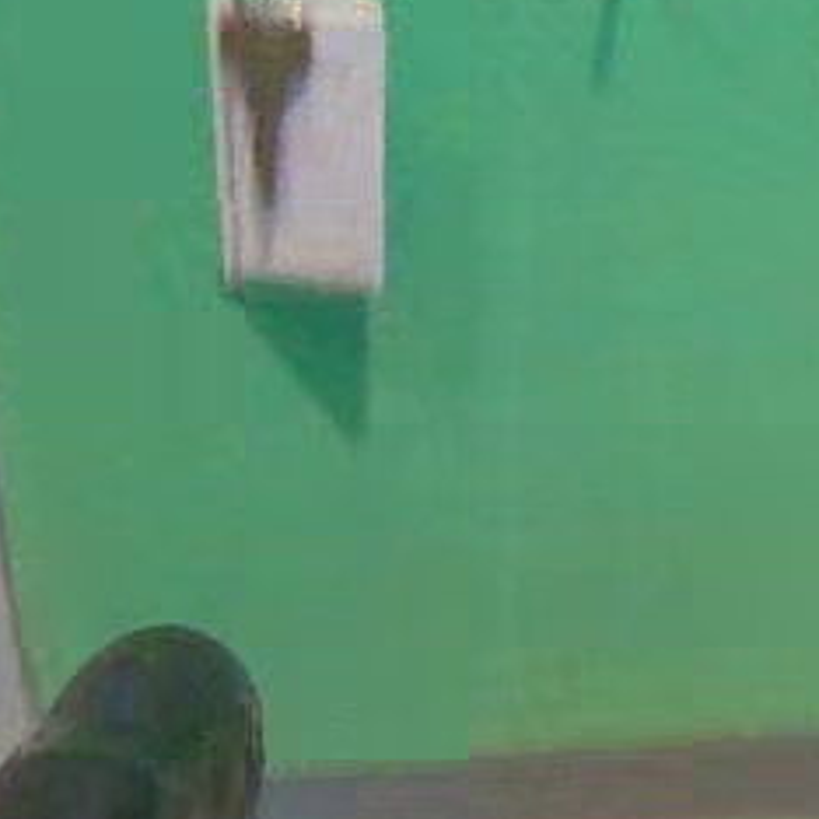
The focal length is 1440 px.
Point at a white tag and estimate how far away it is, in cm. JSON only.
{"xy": [316, 239], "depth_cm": 39.8}
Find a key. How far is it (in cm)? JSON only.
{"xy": [264, 40], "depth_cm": 37.2}
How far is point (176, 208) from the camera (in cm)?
39.9
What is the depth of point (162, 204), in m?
0.398
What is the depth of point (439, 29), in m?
0.390
